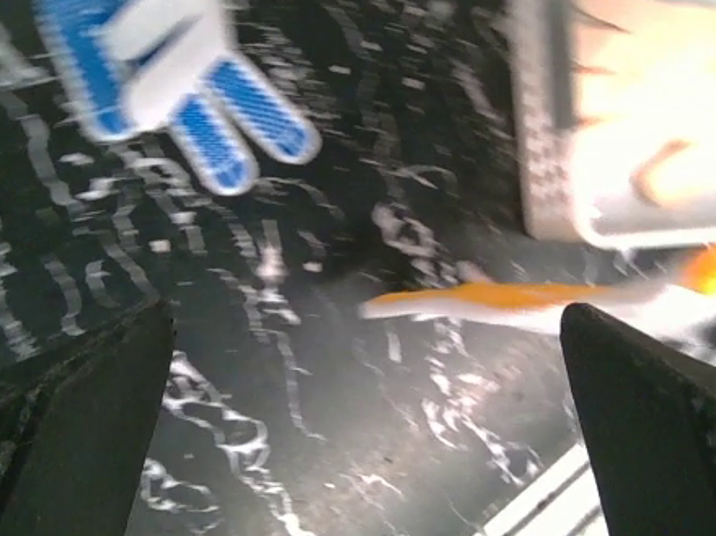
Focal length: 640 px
The estimated depth of the storage basket @ (543, 85) from the camera is 14.9 inches.
Looking through the camera, the spot at pixel (131, 170) is about 14.7 inches away.
In this image, the depth of the spot at pixel (514, 38) is roughly 16.8 inches.
From the lens, the spot at pixel (361, 461) is about 15.7 inches away.
From the lens, the spot at pixel (377, 377) is about 15.9 inches away.
